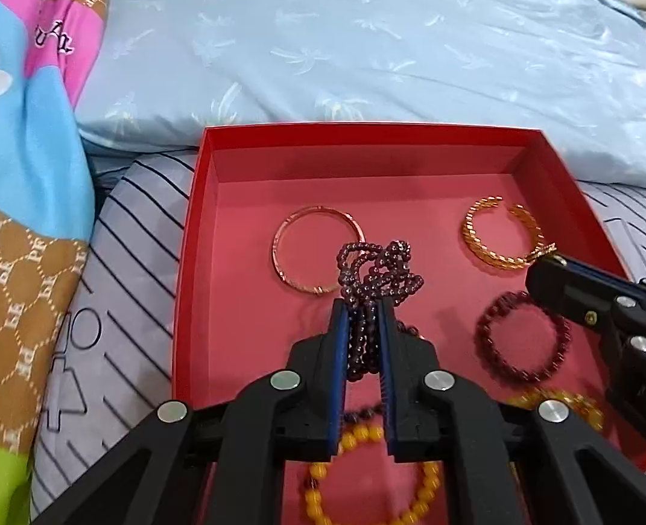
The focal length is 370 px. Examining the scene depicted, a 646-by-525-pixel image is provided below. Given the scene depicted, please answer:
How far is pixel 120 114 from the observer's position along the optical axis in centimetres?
23.2

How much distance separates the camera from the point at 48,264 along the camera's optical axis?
19.3cm

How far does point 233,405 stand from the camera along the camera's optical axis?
0.250 feet

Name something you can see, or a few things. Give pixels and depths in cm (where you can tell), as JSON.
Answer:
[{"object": "dark red bead bracelet", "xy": [522, 340]}, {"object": "red tray", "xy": [190, 255], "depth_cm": 17.3}, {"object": "gold cuff", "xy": [500, 237], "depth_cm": 23.4}, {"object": "thin gold bangle", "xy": [295, 285]}, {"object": "purple bead necklace", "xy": [377, 273]}, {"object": "pale blue pillow", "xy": [392, 50], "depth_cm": 29.1}]

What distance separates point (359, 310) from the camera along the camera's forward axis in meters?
0.126

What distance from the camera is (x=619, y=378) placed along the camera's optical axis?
65 millimetres

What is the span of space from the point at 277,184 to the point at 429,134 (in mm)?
108

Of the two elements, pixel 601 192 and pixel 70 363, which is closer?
pixel 70 363

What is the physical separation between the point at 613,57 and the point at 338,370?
2.080 ft

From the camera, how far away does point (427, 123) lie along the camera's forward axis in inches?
8.64

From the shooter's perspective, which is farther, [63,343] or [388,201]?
[388,201]

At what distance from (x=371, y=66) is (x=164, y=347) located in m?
0.259

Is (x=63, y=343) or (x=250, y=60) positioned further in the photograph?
(x=250, y=60)

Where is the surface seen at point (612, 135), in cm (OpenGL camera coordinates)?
(27.6, 11.3, -26.0)

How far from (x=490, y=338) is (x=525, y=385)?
3.6cm

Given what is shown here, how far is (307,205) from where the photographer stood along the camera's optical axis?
24.0 centimetres

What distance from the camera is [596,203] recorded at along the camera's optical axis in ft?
0.839

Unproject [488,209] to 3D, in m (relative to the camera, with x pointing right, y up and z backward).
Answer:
(0.119, 0.036, -0.245)
